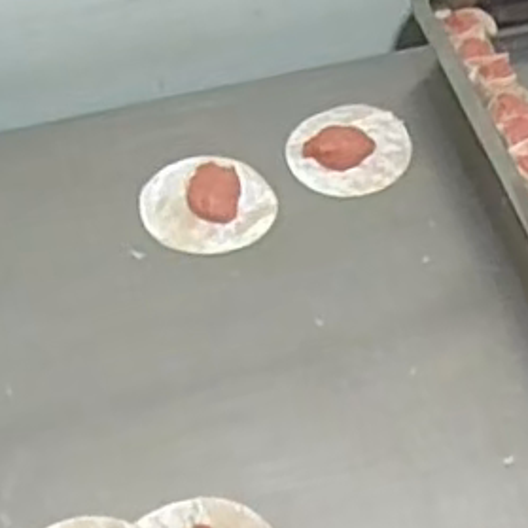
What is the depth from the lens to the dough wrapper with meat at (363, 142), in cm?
72.9
